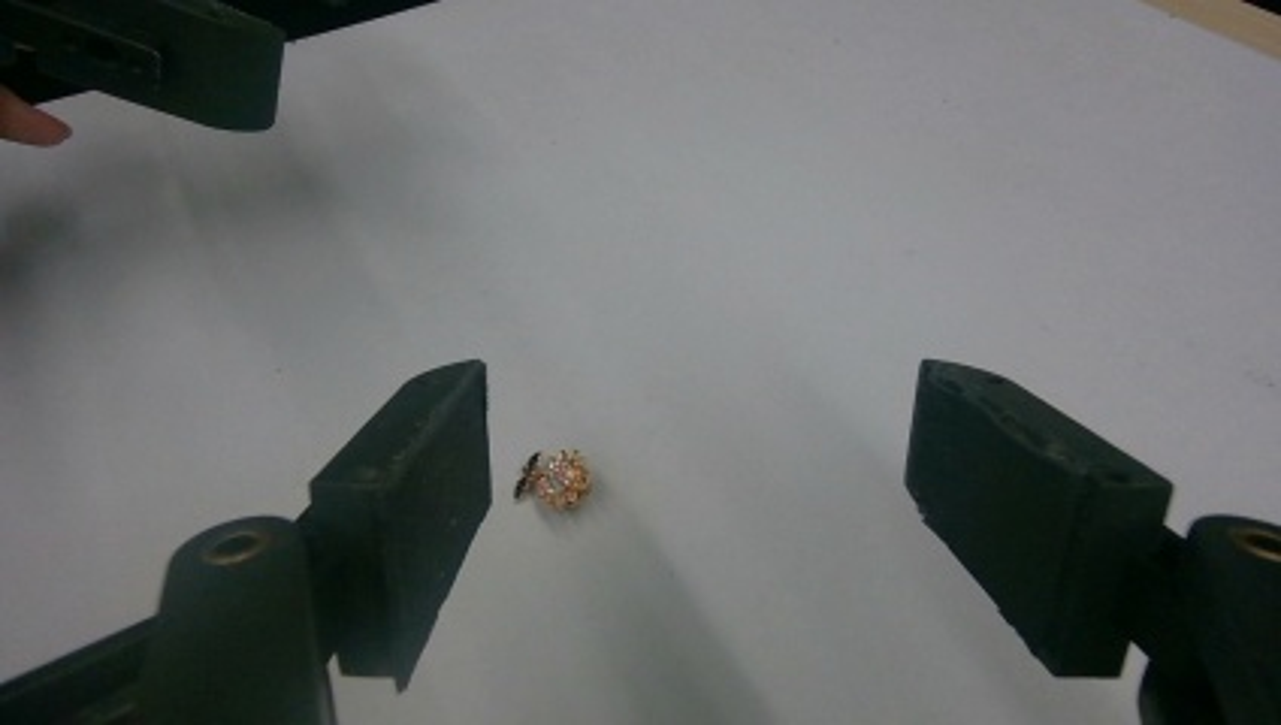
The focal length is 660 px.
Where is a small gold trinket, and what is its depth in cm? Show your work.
Position in the image: (554, 475)
Endpoints: (521, 480), (590, 480)
Span in pixels = 590 - 521 = 69 px
Physical span: about 1.8 cm
Depth = focal length * physical span / span in pixels = 660 * 1.8 / 69 = 17.2 cm
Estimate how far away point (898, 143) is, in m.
0.252
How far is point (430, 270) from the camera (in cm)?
21.5
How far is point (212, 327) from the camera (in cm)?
20.1
